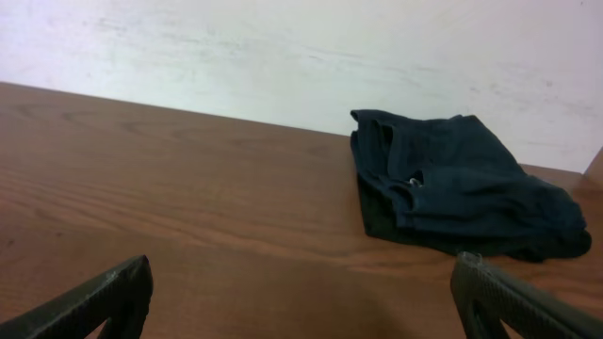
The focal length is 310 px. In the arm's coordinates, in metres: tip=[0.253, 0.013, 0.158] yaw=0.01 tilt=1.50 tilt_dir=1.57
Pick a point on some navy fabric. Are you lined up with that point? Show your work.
Navy fabric: pixel (453, 201)
Where the gripper would land if it went straight down: below the image
Error right in the image ≈ 0.182 m
Error up in the image ≈ 0.216 m
Image right, in the arm's axes = (cos(yaw), sin(yaw)) = (cos(0.01), sin(0.01)) = (1.000, 0.010)
Image up, in the arm's axes = (-sin(yaw), cos(yaw)) = (-0.010, 1.000)
Move = error right × image right + error up × image up = 0.182 × (1.000, 0.010) + 0.216 × (-0.010, 1.000) = (0.180, 0.218) m
Target = tip + move = (0.253, 0.013) + (0.180, 0.218) = (0.433, 0.231) m
Length of the move = √(0.180² + 0.218²) = 0.283 m
Lined up (within 0.02 m)? 0.283 ≥ 0.02, so no
